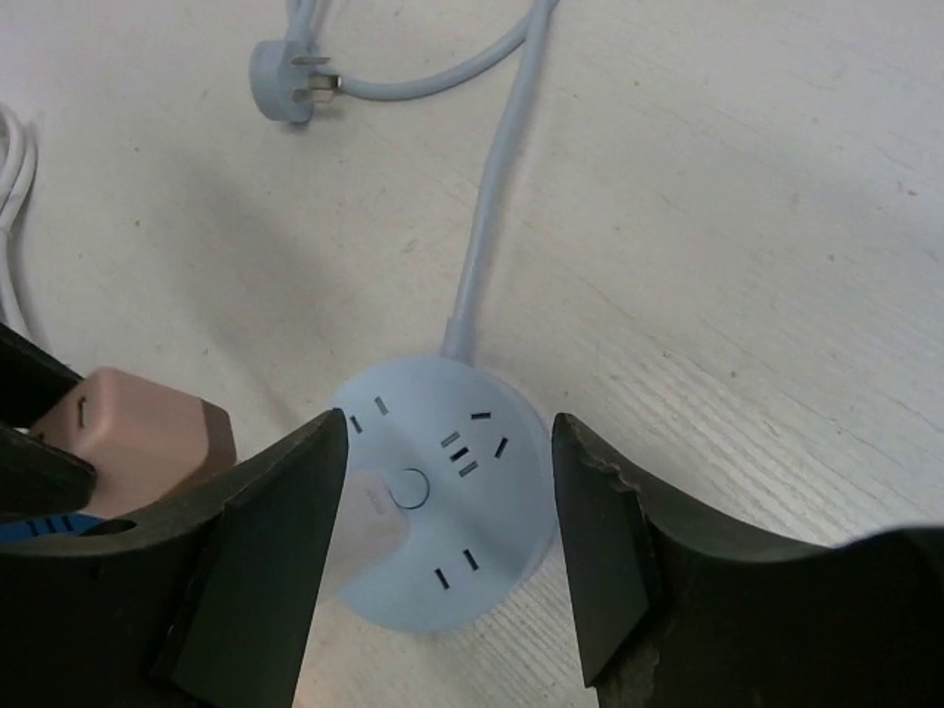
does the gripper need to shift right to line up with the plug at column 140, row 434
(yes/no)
No.
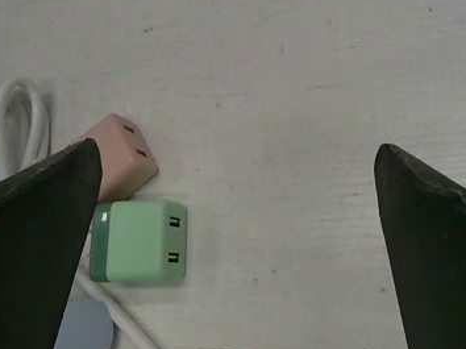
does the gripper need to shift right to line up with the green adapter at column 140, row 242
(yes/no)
No.
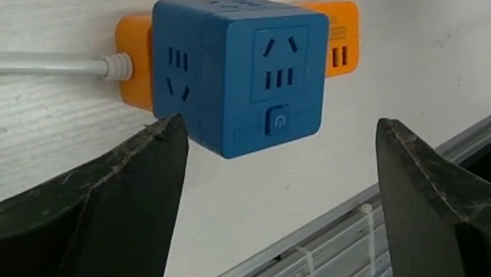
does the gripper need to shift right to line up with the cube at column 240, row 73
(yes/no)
No.
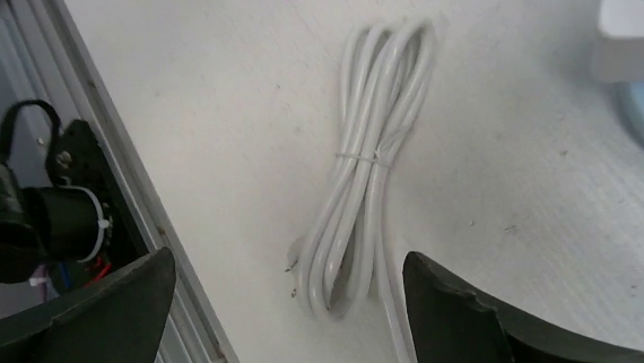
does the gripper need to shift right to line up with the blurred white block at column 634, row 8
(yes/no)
Yes.
